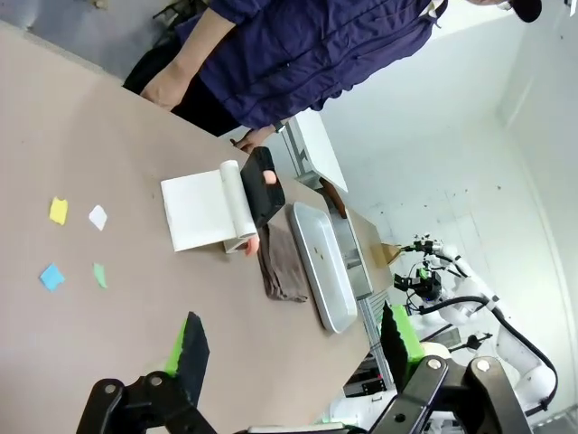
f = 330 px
Question: Would you say the white stand @ (x=208, y=210) is wider than 0.05 m? Yes or no?
Answer: Yes

Question: The brown cloth @ (x=280, y=261) is the goal; which way does the white stand @ (x=208, y=210) move relative to the camera: farther or closer?
Answer: Farther

